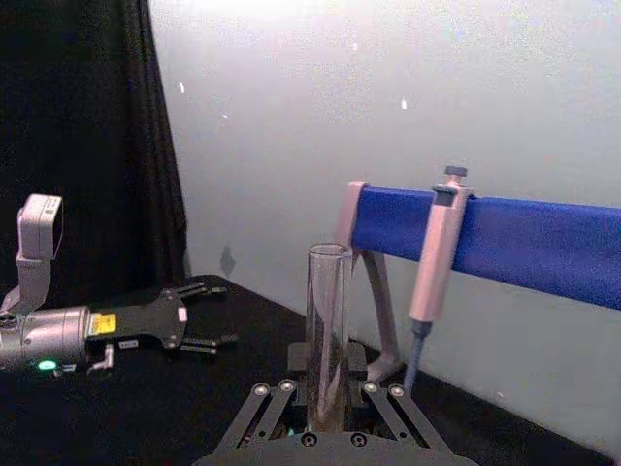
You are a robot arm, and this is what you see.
Give me the depth of the surface at (240, 218). Reply in plain English.
Depth: 82.8 centimetres.
distance camera the surface at (439, 15)
Reply in plain English.
Around 43.1 centimetres.
Report the depth value at the surface at (440, 289). Reply in plain English.
About 32.8 centimetres from the camera.
Which is nearer in depth, the surface at (233, 148) or the surface at (291, 147)? Reply in plain English.
The surface at (291, 147), I think.
Of the surface at (355, 413) and the surface at (560, 129), which has the smaller depth? Reply in plain English.
Pretty sure it's the surface at (355, 413).
